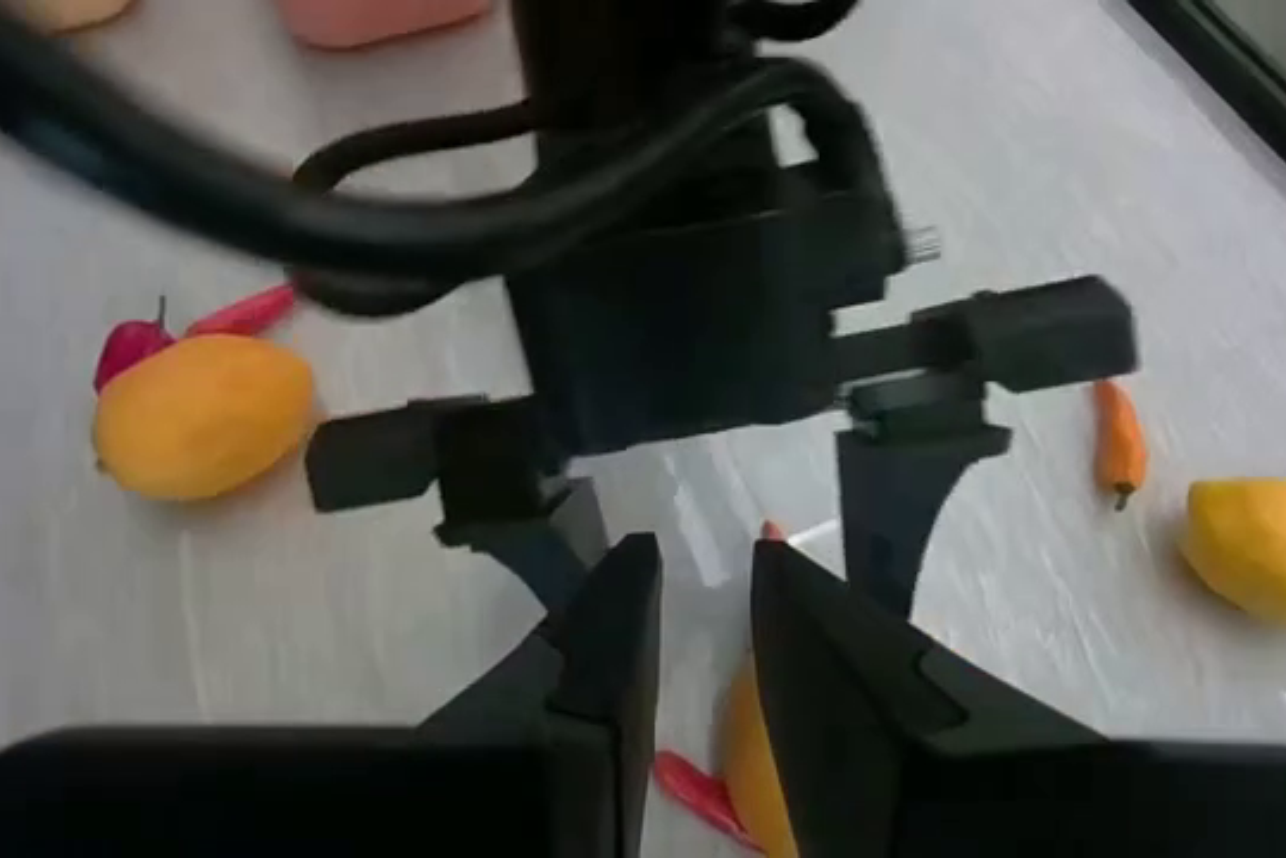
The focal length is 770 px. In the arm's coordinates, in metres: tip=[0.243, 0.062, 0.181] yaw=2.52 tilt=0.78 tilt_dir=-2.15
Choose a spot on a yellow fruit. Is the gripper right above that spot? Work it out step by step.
Yellow fruit: pixel (1284, 549)
Where the gripper would land: (687, 700)
Error right in the picture ≈ 0.215 m
Error up in the picture ≈ 0.049 m
Picture right, in the arm's axes = (cos(yaw), sin(yaw)) = (cos(2.52), sin(2.52)) = (-0.813, 0.582)
Picture up, in the arm's axes = (-sin(yaw), cos(yaw)) = (-0.582, -0.813)
Move = error right × picture right + error up × picture up = 0.215 × (-0.813, 0.582) + 0.049 × (-0.582, -0.813) = (-0.203, 0.085) m
Goal = tip + move = (0.243, 0.062) + (-0.203, 0.085) = (0.040, 0.147) m
Length of the move = √((-0.203)² + 0.085²) = 0.220 m
Lined up (within 0.02 m)? 0.220 ≥ 0.02, so no
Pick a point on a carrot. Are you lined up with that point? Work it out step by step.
Carrot: pixel (1120, 432)
Where the gripper would land: (687, 700)
Error right in the picture ≈ 0.186 m
Error up in the picture ≈ 0.108 m
Picture right, in the arm's axes = (cos(yaw), sin(yaw)) = (cos(2.52), sin(2.52)) = (-0.813, 0.582)
Picture up, in the arm's axes = (-sin(yaw), cos(yaw)) = (-0.582, -0.813)
Move = error right × picture right + error up × picture up = 0.186 × (-0.813, 0.582) + 0.108 × (-0.582, -0.813) = (-0.214, 0.020) m
Goal = tip + move = (0.243, 0.062) + (-0.214, 0.020) = (0.029, 0.082) m
Length of the move = √((-0.214)² + 0.020²) = 0.215 m
Lined up (within 0.02 m)? 0.215 ≥ 0.02, so no
